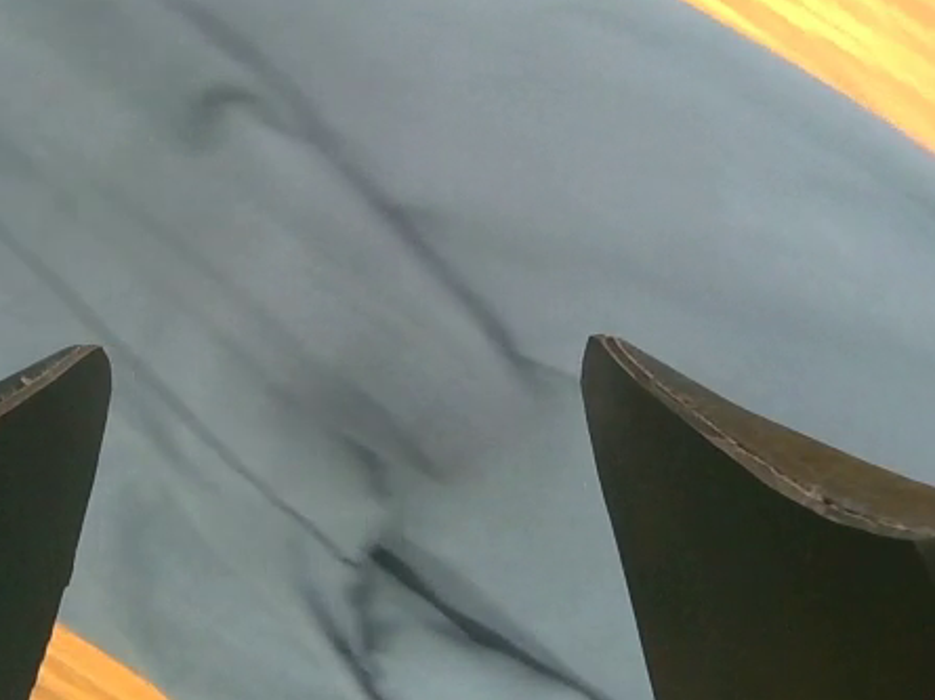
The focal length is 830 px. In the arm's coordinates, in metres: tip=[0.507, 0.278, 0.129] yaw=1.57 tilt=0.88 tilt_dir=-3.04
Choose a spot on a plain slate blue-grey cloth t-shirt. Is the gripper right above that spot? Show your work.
Plain slate blue-grey cloth t-shirt: at (104, 45)
Spot straight below the gripper: (390, 320)
Gap right in the image ≈ -0.083 m
Gap up in the image ≈ 0.080 m
Image right, in the arm's axes = (cos(yaw), sin(yaw)) = (cos(1.57), sin(1.57)) = (0.001, 1.000)
Image up, in the arm's axes = (-sin(yaw), cos(yaw)) = (-1.000, 0.001)
Move = gap right · image right + gap up · image up = -0.083 · (0.001, 1.000) + 0.080 · (-1.000, 0.001) = (-0.080, -0.083) m
New position = tip + move = (0.507, 0.278) + (-0.080, -0.083) = (0.427, 0.195) m
Distance to move = √((-0.080)² + (-0.083)²) = 0.115 m
Lined up (within 0.02 m)? 0.115 ≥ 0.02, so no
